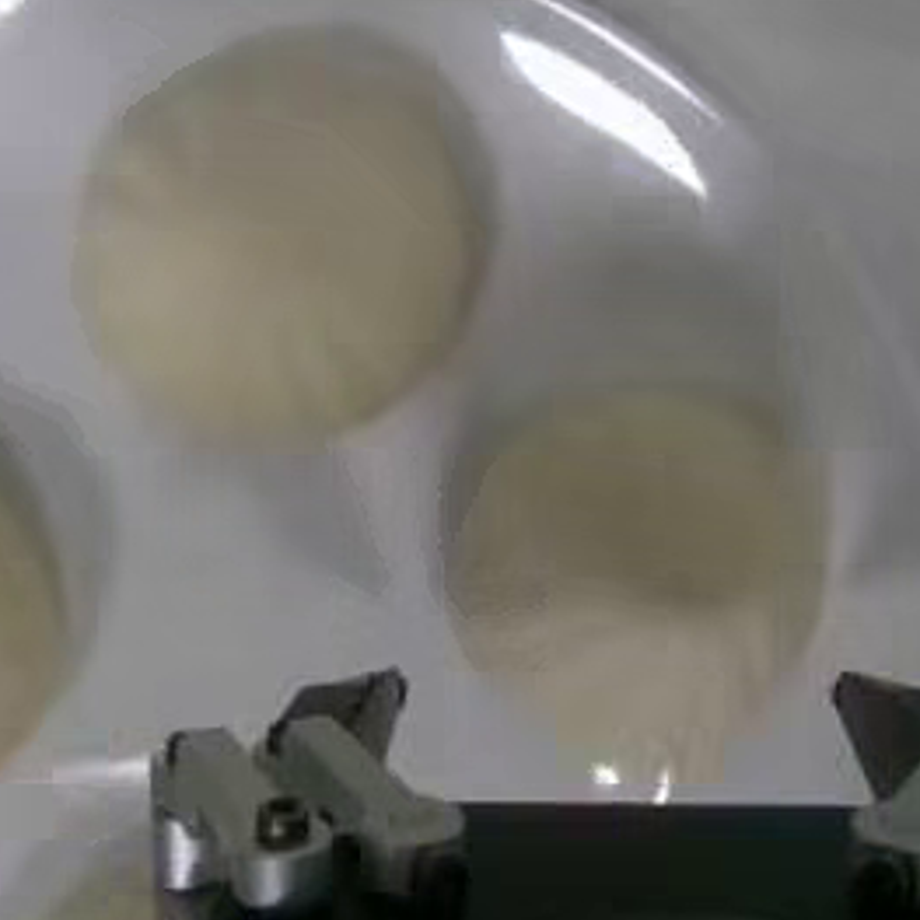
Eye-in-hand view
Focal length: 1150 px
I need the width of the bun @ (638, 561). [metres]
0.086 metres
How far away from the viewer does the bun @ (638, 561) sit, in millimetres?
264 millimetres
